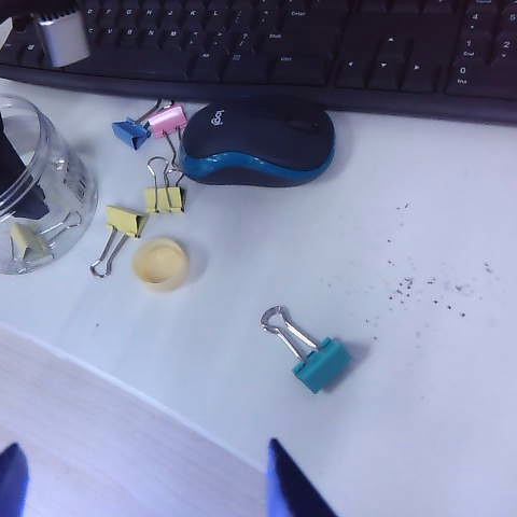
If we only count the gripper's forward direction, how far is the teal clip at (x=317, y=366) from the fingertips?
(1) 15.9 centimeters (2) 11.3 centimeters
(2)
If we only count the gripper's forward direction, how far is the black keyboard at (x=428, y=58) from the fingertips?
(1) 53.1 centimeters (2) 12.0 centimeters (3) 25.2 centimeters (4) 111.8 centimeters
(3)
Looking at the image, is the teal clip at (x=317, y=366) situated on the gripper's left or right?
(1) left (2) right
(2)
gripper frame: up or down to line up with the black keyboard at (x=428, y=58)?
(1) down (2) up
(2)
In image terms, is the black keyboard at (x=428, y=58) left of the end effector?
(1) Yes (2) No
(2)
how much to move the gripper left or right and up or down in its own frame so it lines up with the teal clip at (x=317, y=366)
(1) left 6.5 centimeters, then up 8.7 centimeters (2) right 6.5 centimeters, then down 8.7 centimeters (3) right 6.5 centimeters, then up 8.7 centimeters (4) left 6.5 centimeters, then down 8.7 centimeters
(2)
